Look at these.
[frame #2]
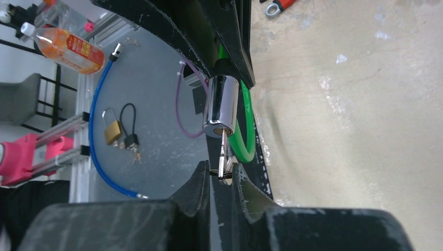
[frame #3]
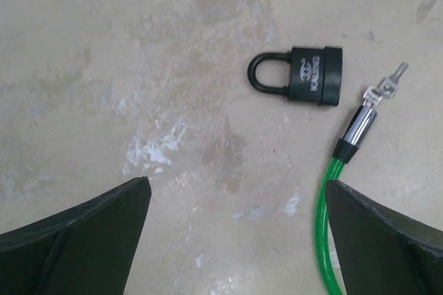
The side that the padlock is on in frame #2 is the left.
